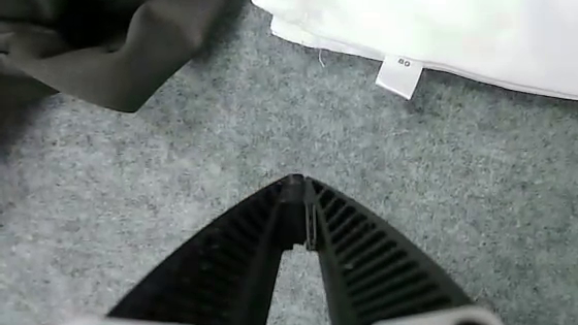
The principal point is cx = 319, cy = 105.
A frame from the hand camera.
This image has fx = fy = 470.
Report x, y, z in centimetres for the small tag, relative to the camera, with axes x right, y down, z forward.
(3.2, -1.2, 18.6)
